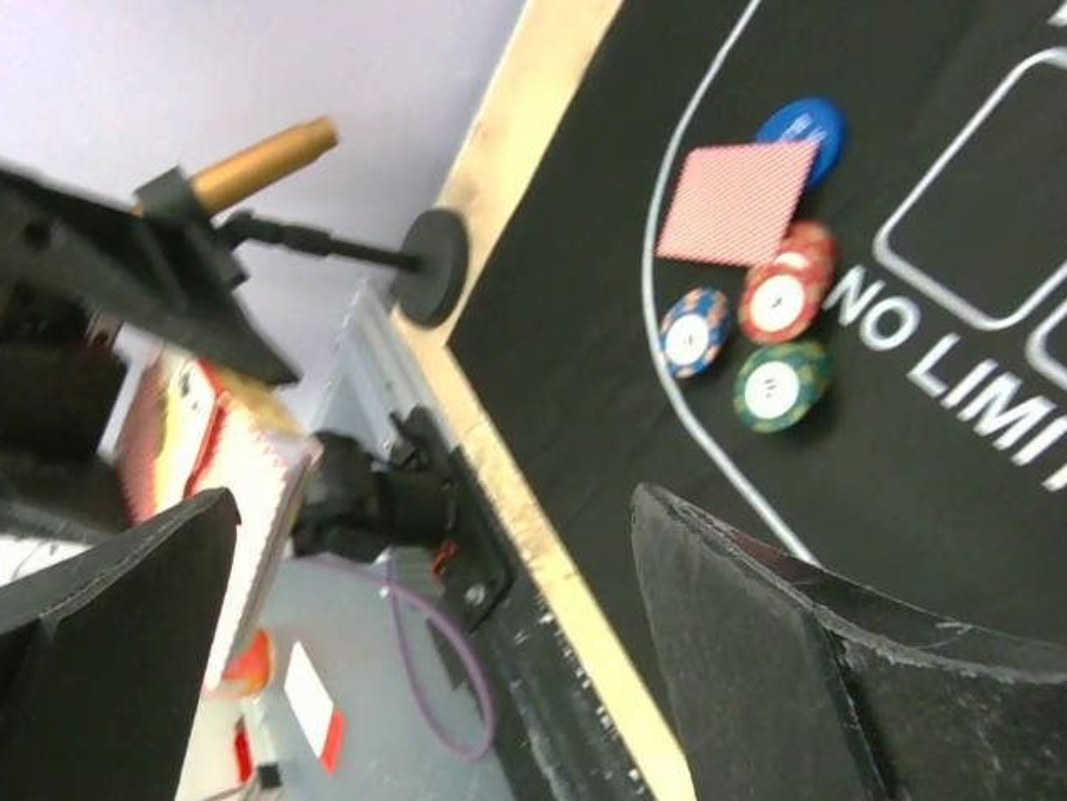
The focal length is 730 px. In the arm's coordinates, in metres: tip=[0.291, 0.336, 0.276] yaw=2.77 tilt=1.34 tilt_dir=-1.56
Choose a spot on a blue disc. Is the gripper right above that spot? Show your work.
Blue disc: pixel (801, 125)
Going straight down, the gripper lands at: (988, 587)
Offset right in the image ≈ -0.028 m
Offset up in the image ≈ 0.228 m
Image right, in the arm's axes = (cos(yaw), sin(yaw)) = (cos(2.77), sin(2.77)) = (-0.932, 0.363)
Image up, in the arm's axes = (-sin(yaw), cos(yaw)) = (-0.363, -0.932)
Move = offset right * image right + offset up * image up = -0.028 * (-0.932, 0.363) + 0.228 * (-0.363, -0.932) = (-0.057, -0.223) m
Target = tip + move = (0.291, 0.336) + (-0.057, -0.223) = (0.234, 0.113) m
Length of the move = sqrt((-0.057)^2 + (-0.223)^2) = 0.230 m
Lined up (within 0.02 m)? 0.230 >= 0.02, so no
